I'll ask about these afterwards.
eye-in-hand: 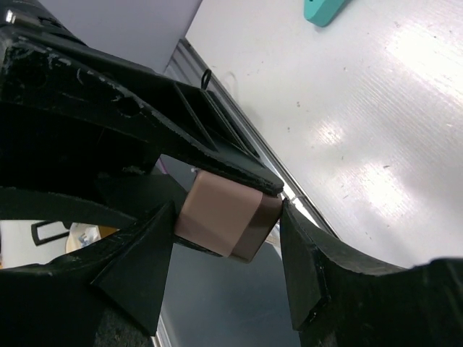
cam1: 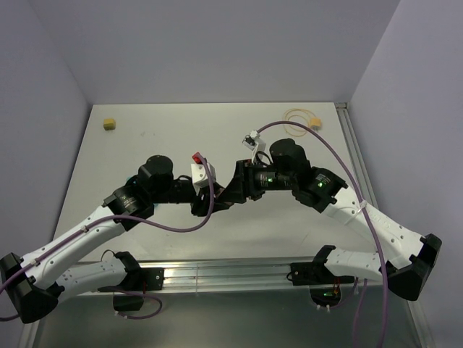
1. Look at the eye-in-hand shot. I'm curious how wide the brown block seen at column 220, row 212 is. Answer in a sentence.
Side to side, the width of the brown block seen at column 220, row 212 is about 4.4 centimetres.
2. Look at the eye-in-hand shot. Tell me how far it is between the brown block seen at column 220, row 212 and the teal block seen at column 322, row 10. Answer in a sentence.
A string stretched from the brown block seen at column 220, row 212 to the teal block seen at column 322, row 10 would measure 37.9 centimetres.
